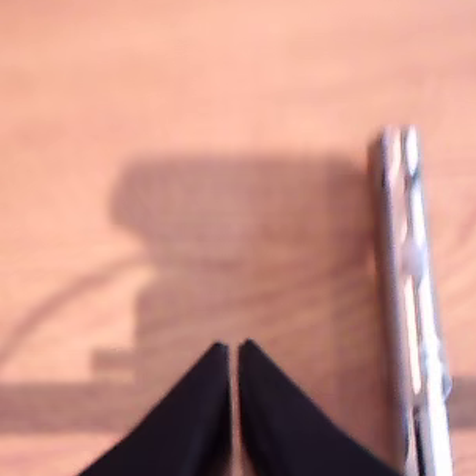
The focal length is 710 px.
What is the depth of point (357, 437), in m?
0.223
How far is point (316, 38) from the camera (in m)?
0.265
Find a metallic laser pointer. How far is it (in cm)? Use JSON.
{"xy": [423, 384], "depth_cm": 21.0}
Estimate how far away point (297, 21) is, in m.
0.268
